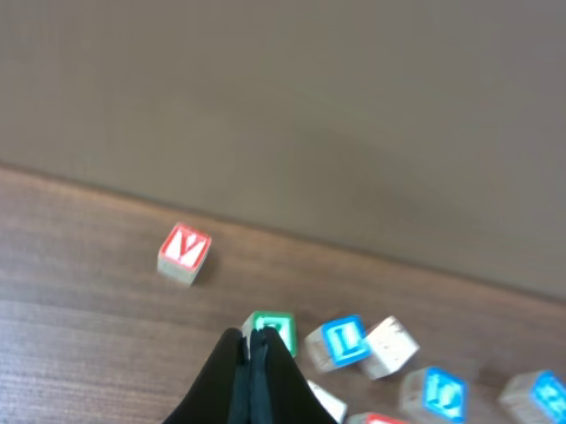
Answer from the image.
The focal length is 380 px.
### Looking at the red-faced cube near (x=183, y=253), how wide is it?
Approximately 3.1cm

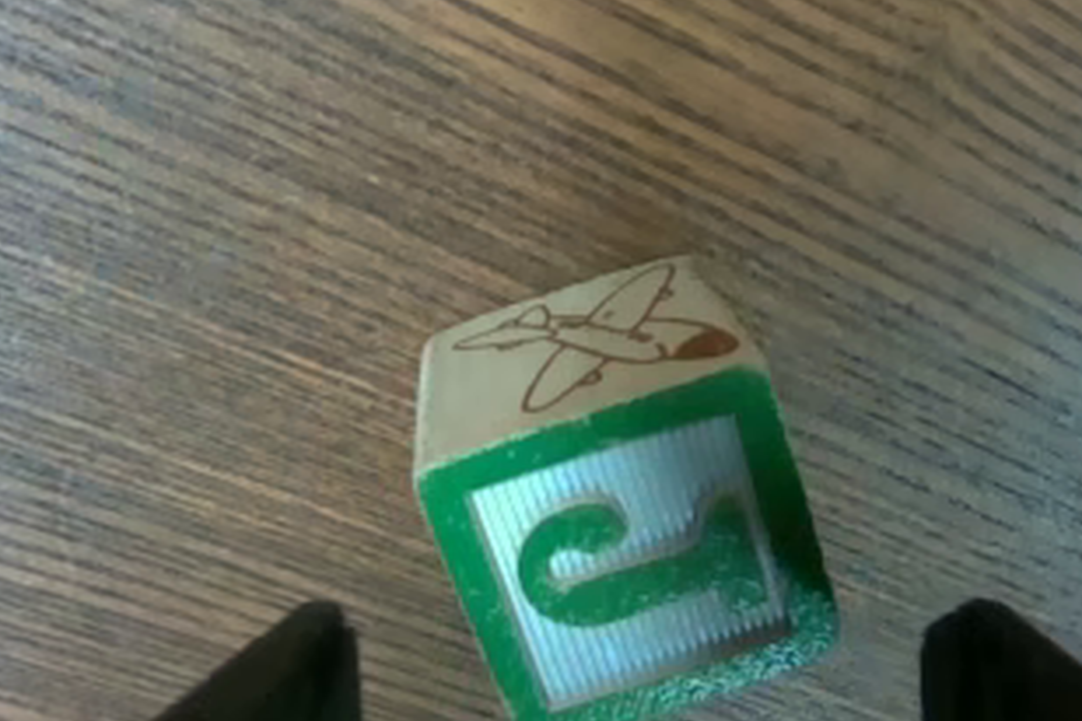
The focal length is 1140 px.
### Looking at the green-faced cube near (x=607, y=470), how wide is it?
Approximately 2.9cm

